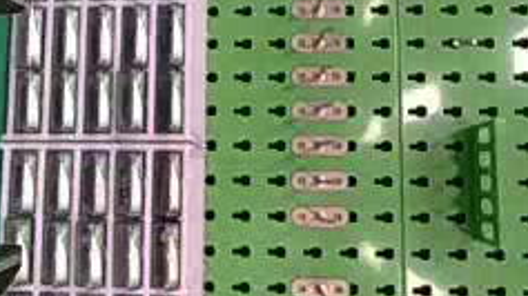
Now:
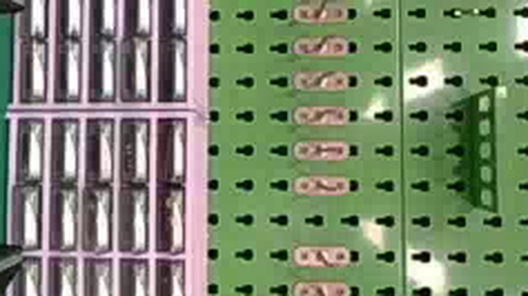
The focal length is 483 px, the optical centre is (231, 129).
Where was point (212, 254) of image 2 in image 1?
[208, 287]
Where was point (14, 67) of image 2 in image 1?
[9, 95]
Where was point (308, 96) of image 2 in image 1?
[306, 126]
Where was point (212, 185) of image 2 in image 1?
[209, 216]
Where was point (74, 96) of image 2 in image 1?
[69, 127]
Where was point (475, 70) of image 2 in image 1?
[474, 100]
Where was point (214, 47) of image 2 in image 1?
[212, 76]
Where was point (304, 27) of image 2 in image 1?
[302, 56]
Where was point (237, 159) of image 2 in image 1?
[234, 189]
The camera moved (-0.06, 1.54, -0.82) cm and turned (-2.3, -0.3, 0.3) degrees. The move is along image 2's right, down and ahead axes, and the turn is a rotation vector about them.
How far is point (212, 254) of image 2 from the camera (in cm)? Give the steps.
Same point in image 1: (208, 287)
Lens distortion: small
Corrected for the turn = (208, 287) rotated by (2.3, 0.3, -0.3) degrees = (212, 266)
Disparity in y = 266 - 254 = 12 px
Pixels from centre = 266 - 129 = 137 px
Depth = (focal length * move down - pixels from centre * move ahead) / disparity = (483 * 1.54 - 137 * (-0.82)) / 12 = (743.82 - (-112.34)) / 12 = 856.16 / 12 = 71.3 cm
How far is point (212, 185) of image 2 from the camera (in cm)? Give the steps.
Same point in image 1: (209, 216)
Lens distortion: small
Corrected for the turn = (209, 216) rotated by (2.3, 0.3, -0.3) degrees = (212, 196)
Disparity in y = 196 - 185 = 11 px
Pixels from centre = 196 - 129 = 67 px
Depth = (focal length * move down - pixels from centre * move ahead) / disparity = (483 * 1.54 - 67 * (-0.82)) / 11 = (743.82 - (-54.94)) / 11 = 798.76 / 11 = 72.6 cm
